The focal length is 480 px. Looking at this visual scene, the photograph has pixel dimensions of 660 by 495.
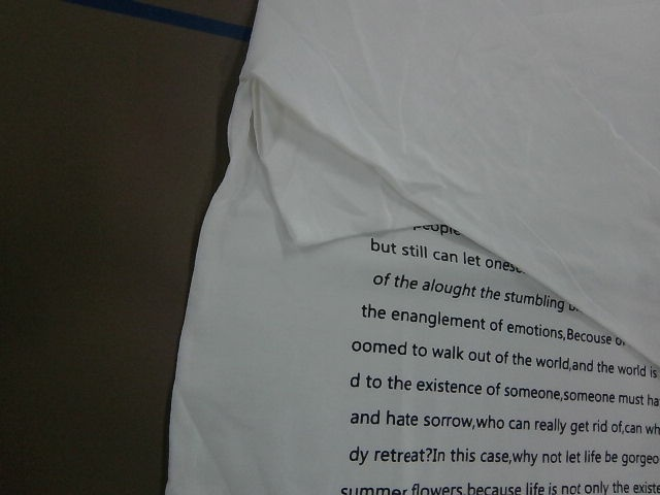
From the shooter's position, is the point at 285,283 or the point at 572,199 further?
the point at 572,199

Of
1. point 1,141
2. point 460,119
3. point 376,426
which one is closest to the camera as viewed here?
point 1,141

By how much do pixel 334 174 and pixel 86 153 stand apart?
0.15m

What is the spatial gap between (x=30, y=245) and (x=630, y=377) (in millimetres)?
437

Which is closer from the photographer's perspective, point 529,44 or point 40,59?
point 40,59

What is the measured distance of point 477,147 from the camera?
36.1cm

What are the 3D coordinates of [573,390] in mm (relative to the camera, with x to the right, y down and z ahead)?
(185, 107, 365)

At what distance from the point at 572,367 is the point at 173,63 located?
1.169 ft

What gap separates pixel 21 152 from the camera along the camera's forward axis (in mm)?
264

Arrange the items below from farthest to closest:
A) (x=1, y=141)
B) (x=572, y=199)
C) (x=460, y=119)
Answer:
(x=572, y=199) > (x=460, y=119) > (x=1, y=141)

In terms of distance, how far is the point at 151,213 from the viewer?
0.28m

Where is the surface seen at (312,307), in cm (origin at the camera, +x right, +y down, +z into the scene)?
(-1.1, 3.7, 30.6)

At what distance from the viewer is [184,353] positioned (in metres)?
0.28

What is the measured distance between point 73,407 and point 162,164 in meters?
0.14

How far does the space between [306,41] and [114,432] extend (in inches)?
10.62

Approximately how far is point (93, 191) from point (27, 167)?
0.04m

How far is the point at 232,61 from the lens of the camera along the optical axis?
0.31 m

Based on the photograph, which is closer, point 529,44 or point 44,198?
point 44,198

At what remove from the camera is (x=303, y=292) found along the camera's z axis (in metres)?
0.30

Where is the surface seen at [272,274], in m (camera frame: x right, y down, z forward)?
(-0.036, 0.015, 0.300)

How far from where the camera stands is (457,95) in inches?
14.20

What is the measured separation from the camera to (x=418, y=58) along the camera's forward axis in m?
0.35

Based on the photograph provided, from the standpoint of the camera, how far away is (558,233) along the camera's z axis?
1.227 feet
